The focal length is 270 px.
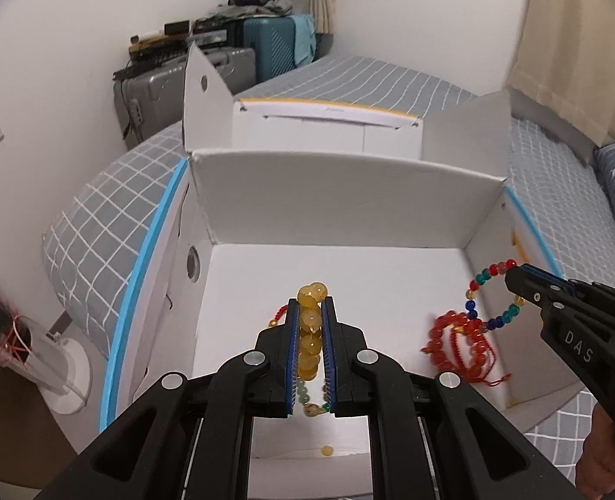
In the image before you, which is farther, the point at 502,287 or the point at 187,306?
the point at 502,287

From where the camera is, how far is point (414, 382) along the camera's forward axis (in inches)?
2.65

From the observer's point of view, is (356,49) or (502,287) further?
(356,49)

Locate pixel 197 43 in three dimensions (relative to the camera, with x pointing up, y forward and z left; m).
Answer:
(0.661, 0.605, 0.358)

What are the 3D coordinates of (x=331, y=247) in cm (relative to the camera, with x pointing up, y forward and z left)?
(0.2, 30.6, -2.8)

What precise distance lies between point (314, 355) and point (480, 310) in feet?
0.844

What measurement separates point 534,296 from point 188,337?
26.5 cm

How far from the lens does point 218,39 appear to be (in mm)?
631

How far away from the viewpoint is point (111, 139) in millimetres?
643

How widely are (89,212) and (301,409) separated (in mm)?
402

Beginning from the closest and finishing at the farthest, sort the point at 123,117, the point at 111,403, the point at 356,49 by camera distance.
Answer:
the point at 111,403
the point at 123,117
the point at 356,49

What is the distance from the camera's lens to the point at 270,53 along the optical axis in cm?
76.7

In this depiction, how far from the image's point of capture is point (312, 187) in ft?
0.788

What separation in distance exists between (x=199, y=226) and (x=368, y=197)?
0.556 feet

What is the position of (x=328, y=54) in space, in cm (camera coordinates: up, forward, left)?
(98.3, 106.9, -10.4)

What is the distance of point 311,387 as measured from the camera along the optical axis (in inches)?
8.15

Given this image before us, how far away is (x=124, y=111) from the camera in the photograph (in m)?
0.578

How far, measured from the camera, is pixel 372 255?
303 millimetres

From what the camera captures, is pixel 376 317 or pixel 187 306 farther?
pixel 376 317

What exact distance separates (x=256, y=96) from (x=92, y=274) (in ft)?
2.086

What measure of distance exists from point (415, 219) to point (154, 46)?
852 millimetres

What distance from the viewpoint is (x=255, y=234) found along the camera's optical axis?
11.29 inches

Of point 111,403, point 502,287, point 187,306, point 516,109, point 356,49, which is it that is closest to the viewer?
point 111,403
